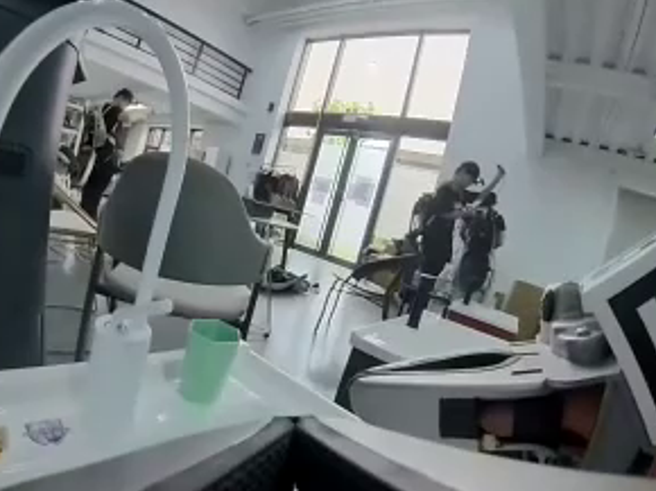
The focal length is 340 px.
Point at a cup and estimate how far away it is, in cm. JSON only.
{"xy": [204, 374], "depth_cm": 38.2}
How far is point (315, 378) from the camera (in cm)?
164.3
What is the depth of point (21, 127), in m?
0.408
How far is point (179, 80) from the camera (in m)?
0.235
